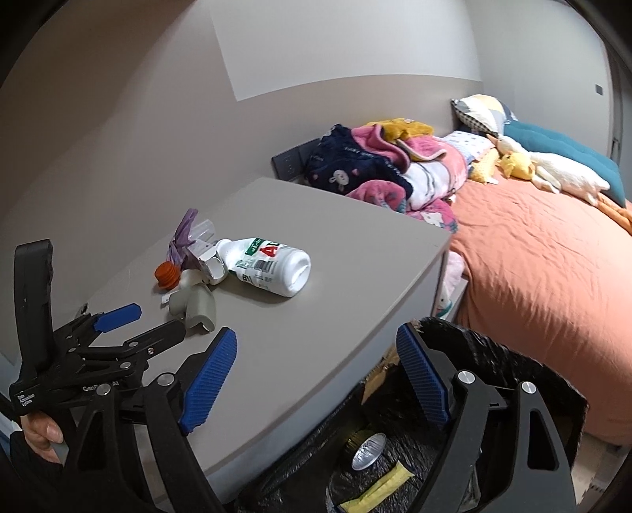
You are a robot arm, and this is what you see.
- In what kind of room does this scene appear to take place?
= The scene appears to take place in a bedroom.
- Would you say pixel <354, 145> or the spot at <367, 450> is farther from the camera?
= pixel <354, 145>
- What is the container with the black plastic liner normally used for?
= It is normally used for collecting rubbish.
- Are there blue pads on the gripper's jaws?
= Yes, the gripper's jaws have blue pads.
